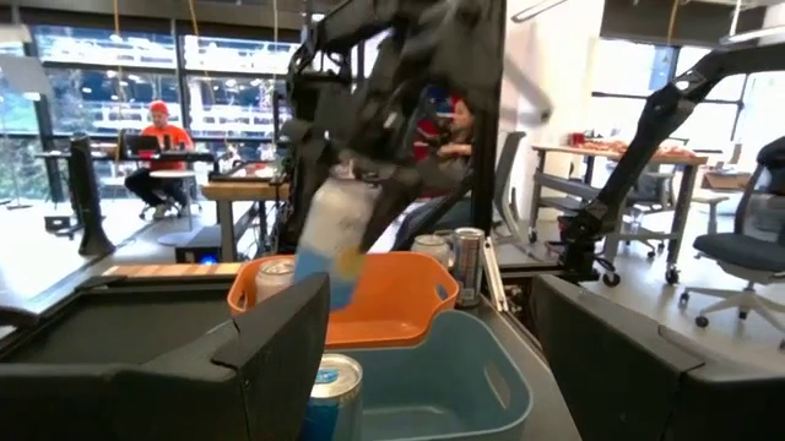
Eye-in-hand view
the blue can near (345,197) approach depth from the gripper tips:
243 mm.
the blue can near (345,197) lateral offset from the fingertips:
Left: 56 mm.
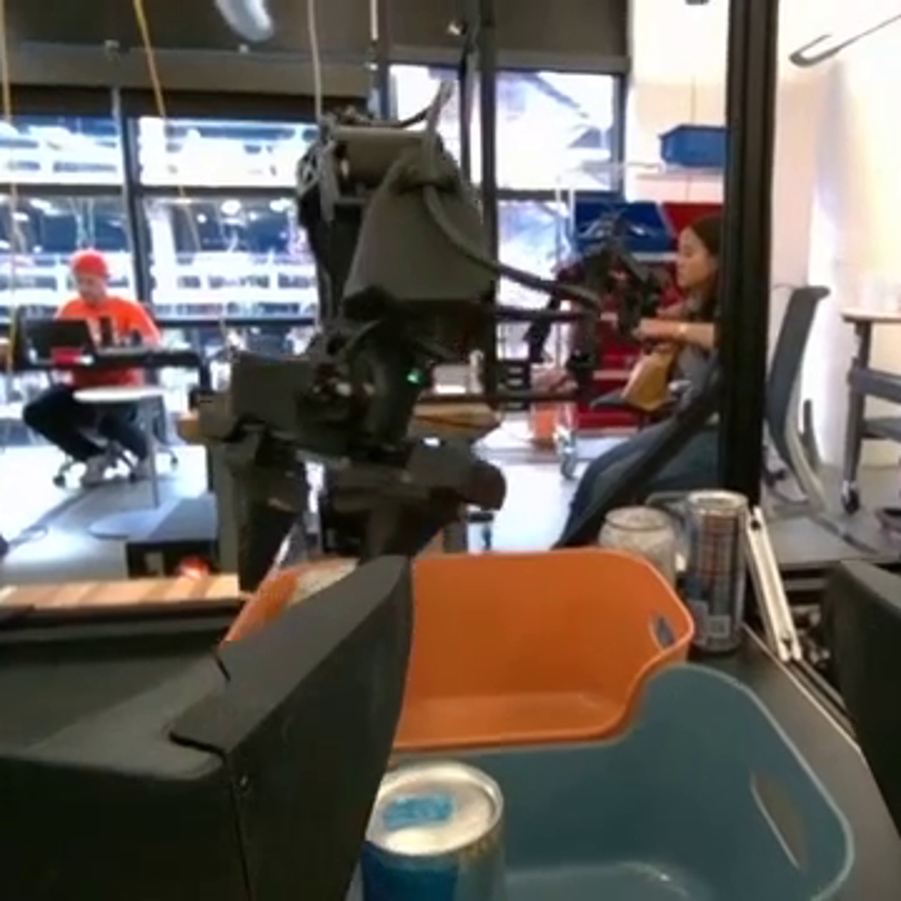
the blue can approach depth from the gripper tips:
120 mm.
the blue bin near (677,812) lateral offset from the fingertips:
Right: 60 mm.
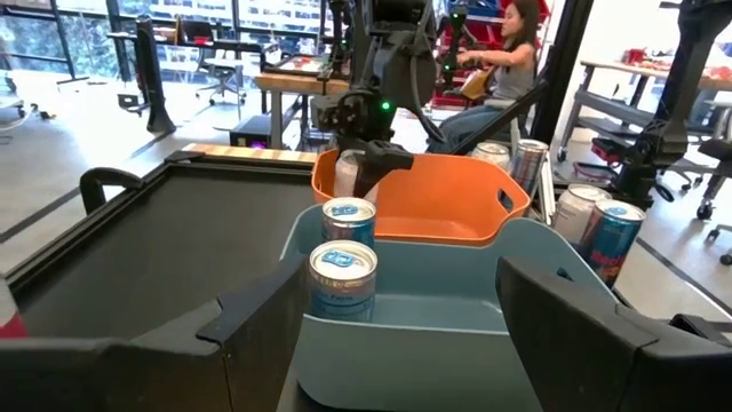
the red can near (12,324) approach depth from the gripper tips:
153 mm.
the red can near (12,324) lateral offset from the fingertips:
Left: 304 mm.
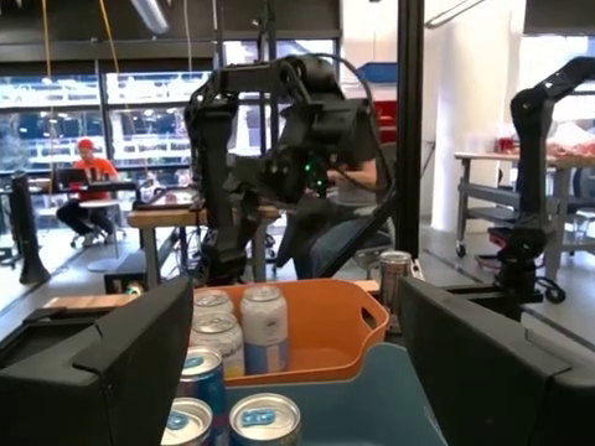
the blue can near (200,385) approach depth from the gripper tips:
195 mm.
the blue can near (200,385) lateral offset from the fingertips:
Left: 65 mm.
